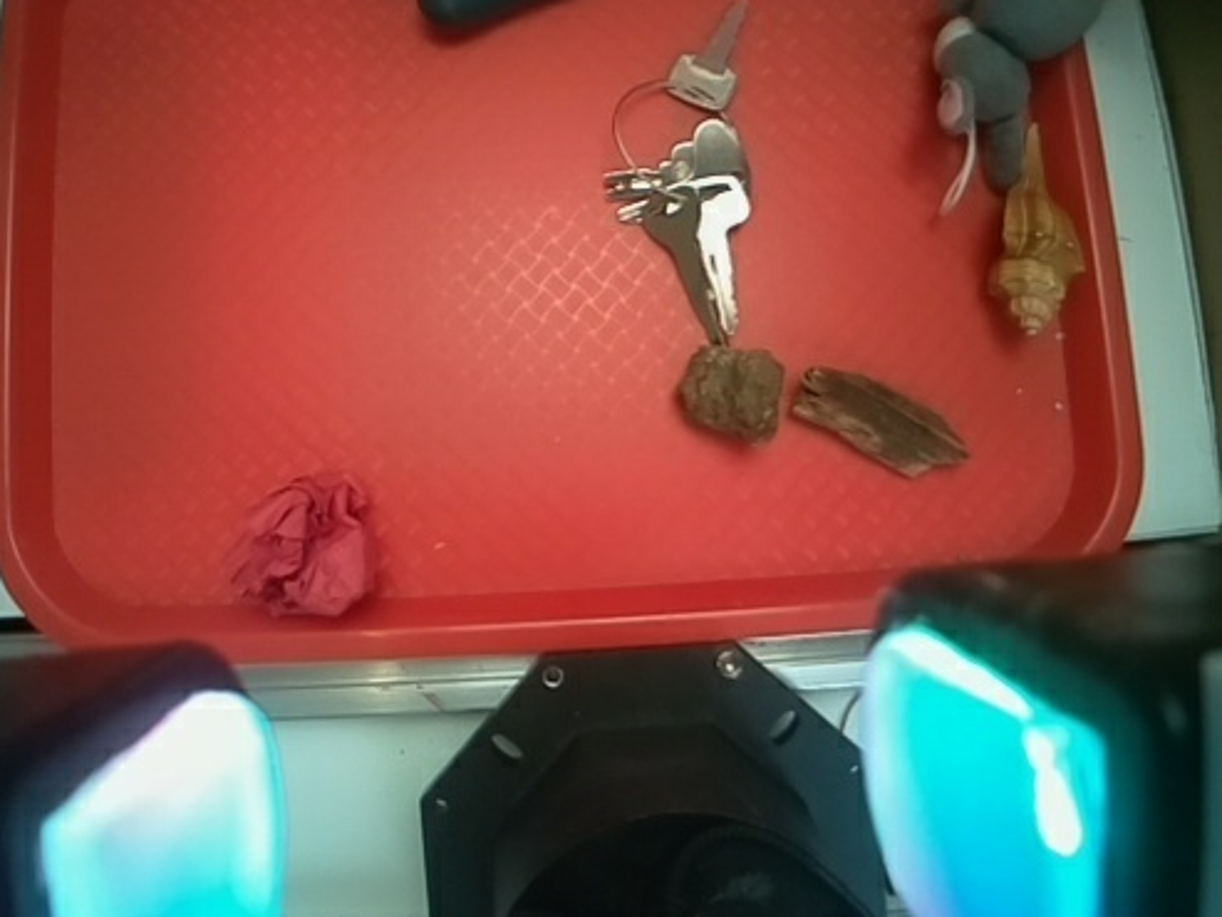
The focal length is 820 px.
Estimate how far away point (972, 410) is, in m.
0.304
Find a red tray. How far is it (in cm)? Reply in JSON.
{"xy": [276, 246], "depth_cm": 30.7}
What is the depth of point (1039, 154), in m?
0.308
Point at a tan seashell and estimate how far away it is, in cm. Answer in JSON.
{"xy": [1039, 246], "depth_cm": 28.1}
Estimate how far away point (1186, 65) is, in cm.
31.1
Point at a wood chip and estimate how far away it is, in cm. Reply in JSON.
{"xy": [878, 422], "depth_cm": 28.7}
